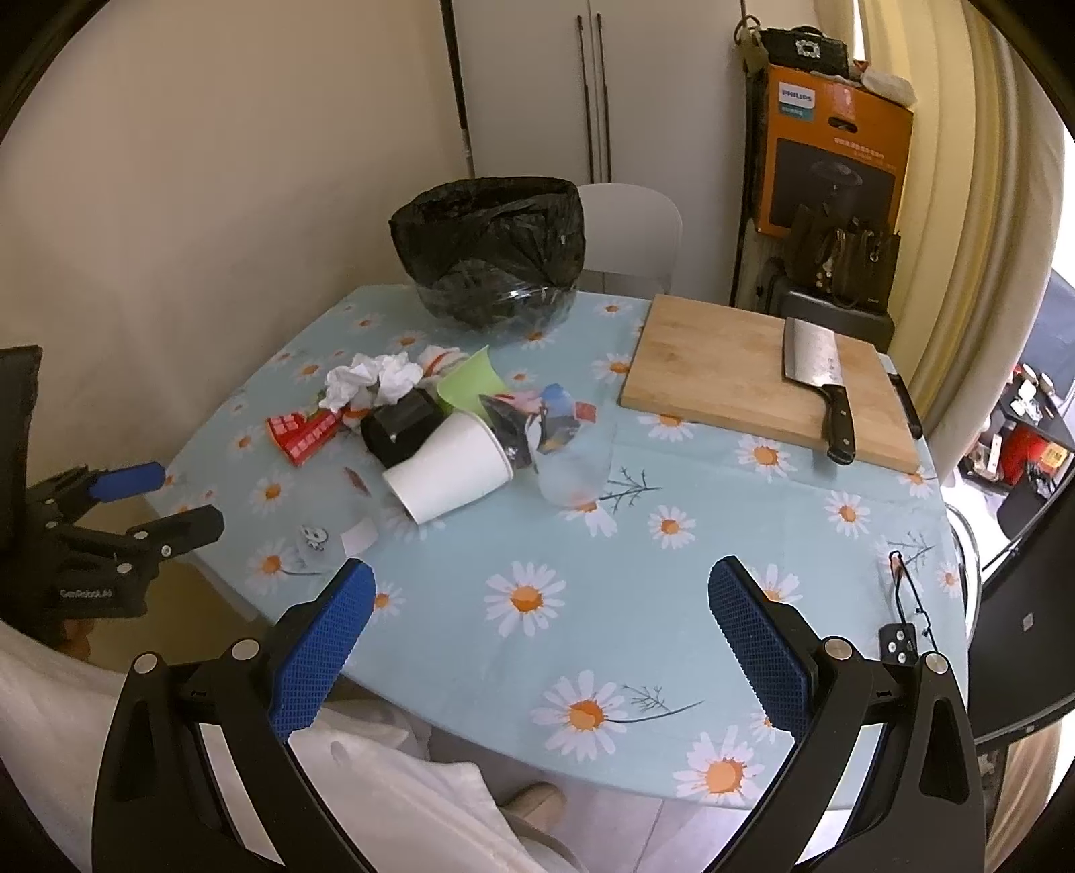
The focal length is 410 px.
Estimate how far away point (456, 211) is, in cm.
55.3
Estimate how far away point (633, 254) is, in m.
1.06
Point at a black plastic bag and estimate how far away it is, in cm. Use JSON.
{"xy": [494, 252], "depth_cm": 41.2}
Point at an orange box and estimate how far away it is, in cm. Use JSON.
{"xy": [815, 165], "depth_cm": 70.7}
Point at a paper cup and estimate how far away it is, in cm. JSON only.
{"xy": [461, 462], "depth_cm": 32.6}
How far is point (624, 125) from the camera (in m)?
1.04
